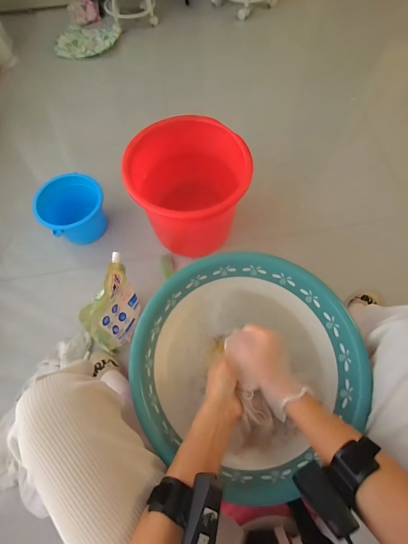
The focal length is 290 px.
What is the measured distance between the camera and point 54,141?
5.461 feet

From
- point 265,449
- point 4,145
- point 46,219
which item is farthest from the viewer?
point 4,145

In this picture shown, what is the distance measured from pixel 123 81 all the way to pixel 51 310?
4.656ft

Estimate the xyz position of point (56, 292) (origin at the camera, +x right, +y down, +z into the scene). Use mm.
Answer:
(-543, 76, 1078)

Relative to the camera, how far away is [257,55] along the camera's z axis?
170.9cm

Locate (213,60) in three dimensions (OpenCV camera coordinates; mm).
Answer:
(58, -1281, 1778)

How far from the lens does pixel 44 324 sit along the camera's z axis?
3.363 feet

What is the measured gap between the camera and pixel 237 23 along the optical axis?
1606 mm

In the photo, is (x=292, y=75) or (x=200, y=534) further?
(x=292, y=75)

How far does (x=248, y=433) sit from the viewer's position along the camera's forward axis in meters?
0.457

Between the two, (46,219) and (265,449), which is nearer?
(265,449)

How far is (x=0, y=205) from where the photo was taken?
4.095ft

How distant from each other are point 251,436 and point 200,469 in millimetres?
132

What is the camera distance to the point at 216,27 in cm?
168.3

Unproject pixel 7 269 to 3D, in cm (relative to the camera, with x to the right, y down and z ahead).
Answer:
(-68.9, -0.8, 102.9)

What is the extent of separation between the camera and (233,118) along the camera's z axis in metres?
1.892

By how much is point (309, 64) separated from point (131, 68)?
1116 mm

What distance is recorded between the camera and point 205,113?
1.905m

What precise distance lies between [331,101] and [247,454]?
7.253 ft

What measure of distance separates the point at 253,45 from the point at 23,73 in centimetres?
124.4

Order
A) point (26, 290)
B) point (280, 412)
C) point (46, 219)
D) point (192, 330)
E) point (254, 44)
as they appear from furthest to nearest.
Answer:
point (254, 44) > point (26, 290) > point (46, 219) > point (192, 330) > point (280, 412)

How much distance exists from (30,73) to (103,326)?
1530 millimetres

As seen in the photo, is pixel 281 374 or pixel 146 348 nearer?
pixel 281 374
